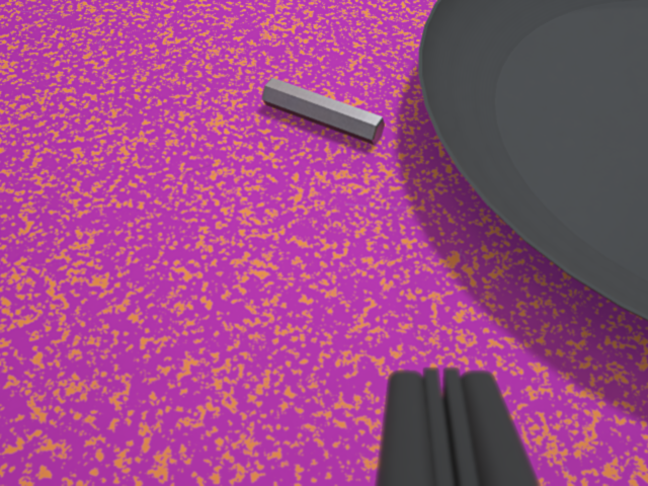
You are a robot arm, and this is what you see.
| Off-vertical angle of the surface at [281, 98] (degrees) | 30 |
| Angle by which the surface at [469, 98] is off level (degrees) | 27 |
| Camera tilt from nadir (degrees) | 40 |
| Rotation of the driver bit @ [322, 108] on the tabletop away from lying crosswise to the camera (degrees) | 28 |
